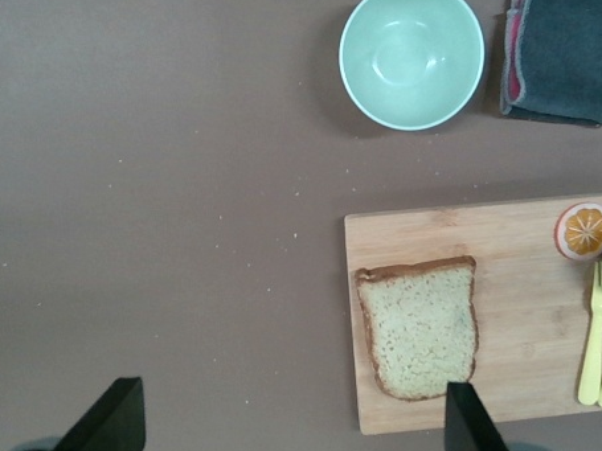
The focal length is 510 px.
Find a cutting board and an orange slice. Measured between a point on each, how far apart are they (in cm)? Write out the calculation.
Cutting board: at (531, 294), depth ≈ 51.1 cm
Orange slice: at (586, 225), depth ≈ 49.3 cm
Difference in the image plane ≈ 8.4 cm
Depth difference = 51.1 - 49.3 = 1.8 cm
Straight-line distance = sqrt(difference in the image plane^2 + depth difference^2) = sqrt(8.4^2 + 1.8^2) = 8.6 cm
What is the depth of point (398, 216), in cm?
48.9
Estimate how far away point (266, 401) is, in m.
0.540
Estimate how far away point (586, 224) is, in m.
0.493
